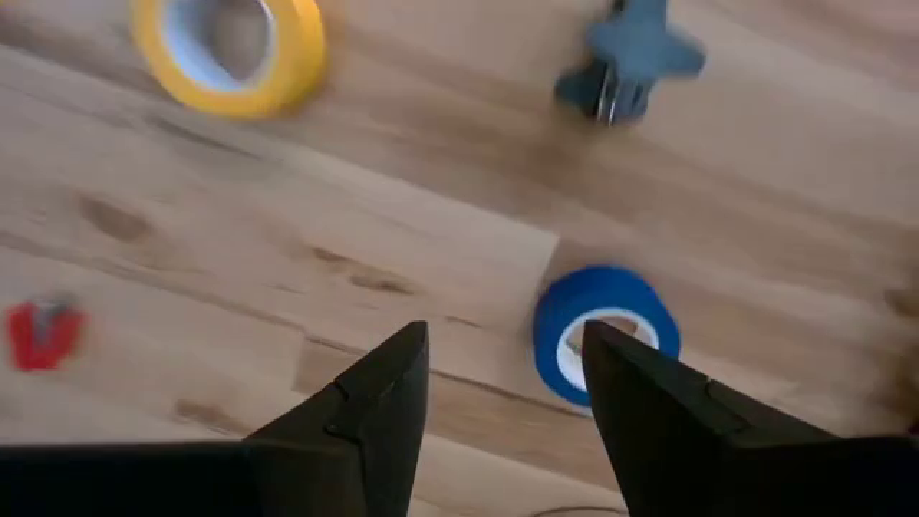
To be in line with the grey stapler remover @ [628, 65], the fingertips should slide 47 millimeters to the right.
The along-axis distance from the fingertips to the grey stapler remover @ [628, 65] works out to 83 millimeters.
